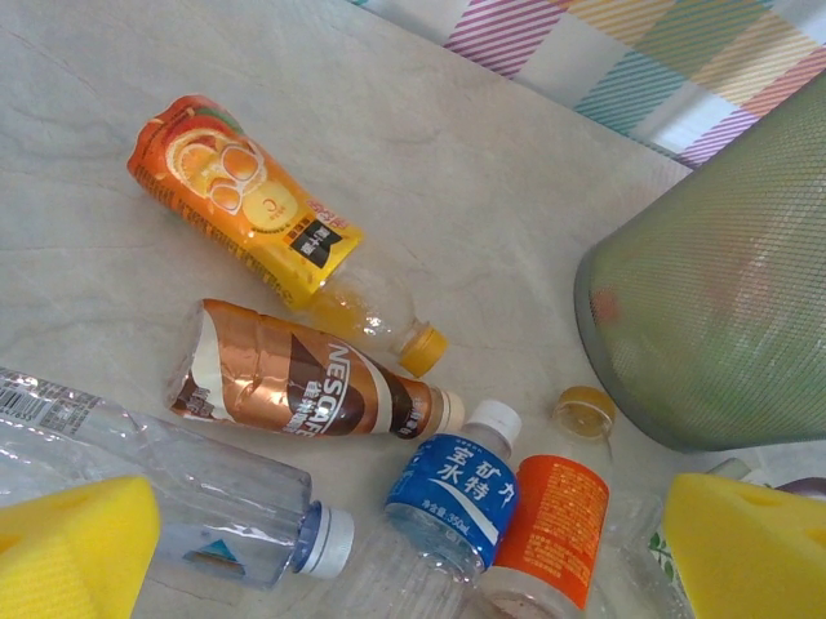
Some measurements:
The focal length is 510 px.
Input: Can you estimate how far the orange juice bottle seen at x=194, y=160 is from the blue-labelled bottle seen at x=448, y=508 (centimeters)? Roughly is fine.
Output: 22 cm
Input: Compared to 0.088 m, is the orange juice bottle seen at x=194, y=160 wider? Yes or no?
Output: No
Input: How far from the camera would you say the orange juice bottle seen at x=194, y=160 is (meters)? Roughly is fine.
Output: 0.26 m
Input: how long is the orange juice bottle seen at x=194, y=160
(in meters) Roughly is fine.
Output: 0.20 m
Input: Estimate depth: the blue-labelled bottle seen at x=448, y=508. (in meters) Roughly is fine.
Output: 0.25 m
